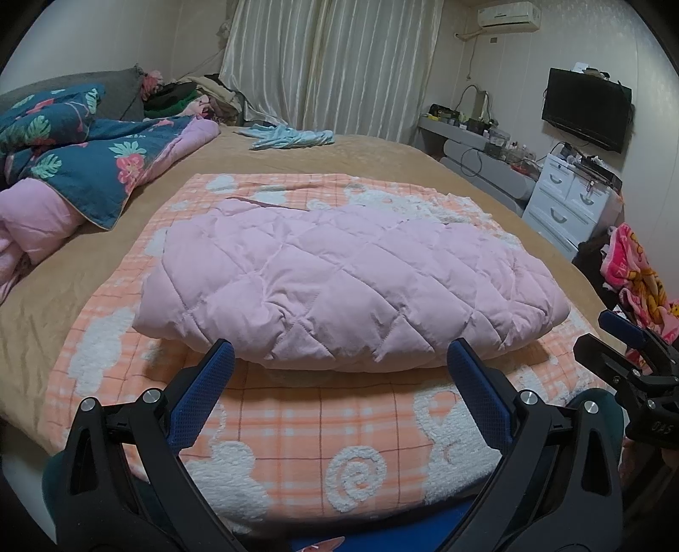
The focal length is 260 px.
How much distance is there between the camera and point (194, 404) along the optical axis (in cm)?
7.0

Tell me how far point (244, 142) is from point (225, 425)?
1306 mm

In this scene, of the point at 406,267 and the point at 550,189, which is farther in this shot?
the point at 550,189

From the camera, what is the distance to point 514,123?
5.637 feet

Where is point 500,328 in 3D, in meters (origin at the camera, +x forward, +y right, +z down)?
(0.270, 0.198, 0.070)

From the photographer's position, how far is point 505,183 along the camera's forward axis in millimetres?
1552

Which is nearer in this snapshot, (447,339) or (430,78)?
(447,339)

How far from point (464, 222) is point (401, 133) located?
2.535m

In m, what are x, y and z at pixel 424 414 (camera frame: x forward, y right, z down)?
(0.252, 0.096, 0.162)

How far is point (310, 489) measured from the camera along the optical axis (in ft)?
0.601

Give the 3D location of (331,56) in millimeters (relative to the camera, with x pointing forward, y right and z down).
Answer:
(2048, -79, -2223)

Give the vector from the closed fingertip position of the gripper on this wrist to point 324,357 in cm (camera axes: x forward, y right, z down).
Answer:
(9.6, -1.3, 4.4)

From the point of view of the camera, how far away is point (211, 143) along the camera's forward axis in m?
1.154

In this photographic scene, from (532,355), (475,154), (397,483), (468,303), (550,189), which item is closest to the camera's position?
(397,483)

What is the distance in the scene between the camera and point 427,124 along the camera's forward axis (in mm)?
2518

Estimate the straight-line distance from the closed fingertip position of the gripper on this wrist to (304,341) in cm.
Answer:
10.1

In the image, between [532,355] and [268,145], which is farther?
[268,145]

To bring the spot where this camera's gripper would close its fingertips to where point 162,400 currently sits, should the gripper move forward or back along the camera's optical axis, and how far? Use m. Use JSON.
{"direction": "back", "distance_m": 0.071}

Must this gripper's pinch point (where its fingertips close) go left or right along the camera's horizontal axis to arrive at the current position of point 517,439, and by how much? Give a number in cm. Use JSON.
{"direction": "right", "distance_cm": 4.9}

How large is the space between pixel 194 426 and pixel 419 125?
328.8 cm

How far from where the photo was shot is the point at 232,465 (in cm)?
18.3

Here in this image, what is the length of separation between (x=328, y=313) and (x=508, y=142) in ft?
8.189

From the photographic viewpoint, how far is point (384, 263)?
28.8cm

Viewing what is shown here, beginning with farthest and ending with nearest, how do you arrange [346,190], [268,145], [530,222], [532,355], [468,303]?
[530,222], [268,145], [346,190], [532,355], [468,303]

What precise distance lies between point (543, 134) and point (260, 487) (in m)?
2.504

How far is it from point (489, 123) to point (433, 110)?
83.9cm

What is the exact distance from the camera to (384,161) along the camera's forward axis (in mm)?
1171
